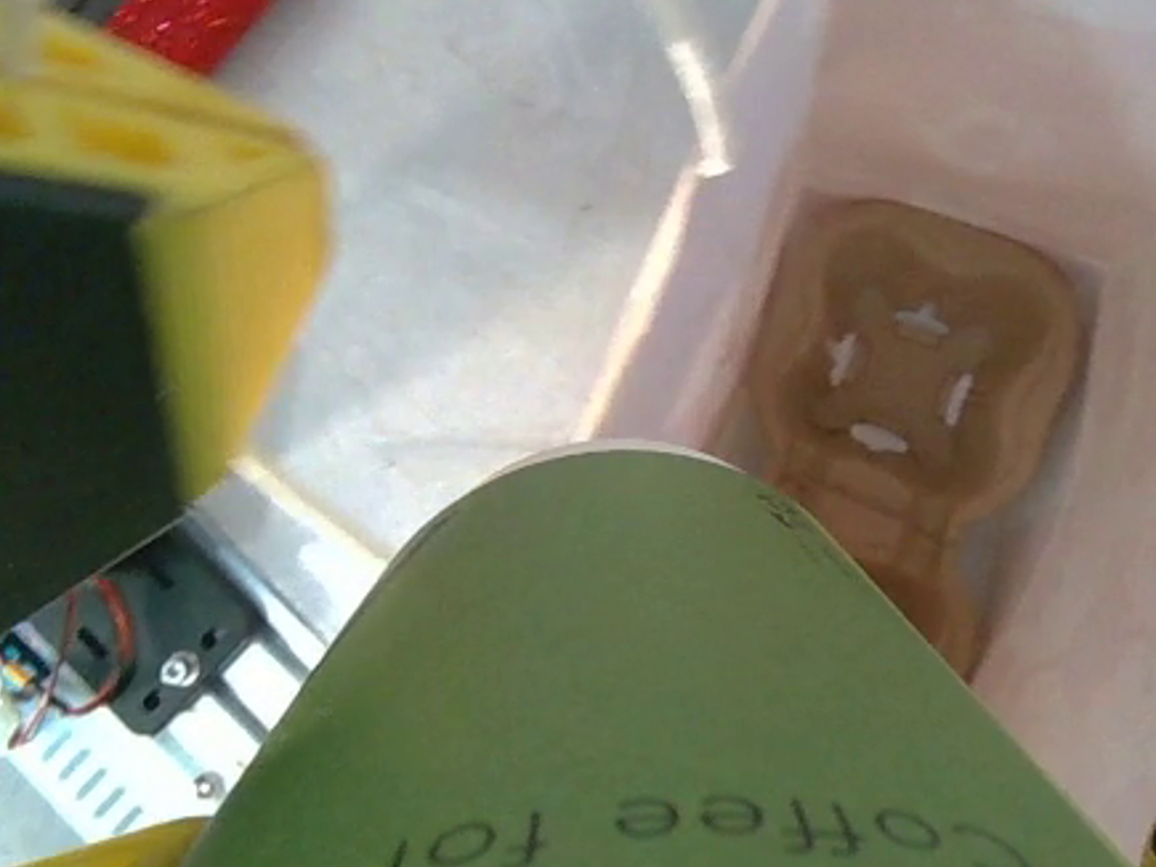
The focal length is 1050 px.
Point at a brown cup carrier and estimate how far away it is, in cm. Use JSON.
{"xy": [915, 352], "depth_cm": 40.8}
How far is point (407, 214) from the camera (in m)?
0.433
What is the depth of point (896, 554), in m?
0.374
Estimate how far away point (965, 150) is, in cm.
30.8
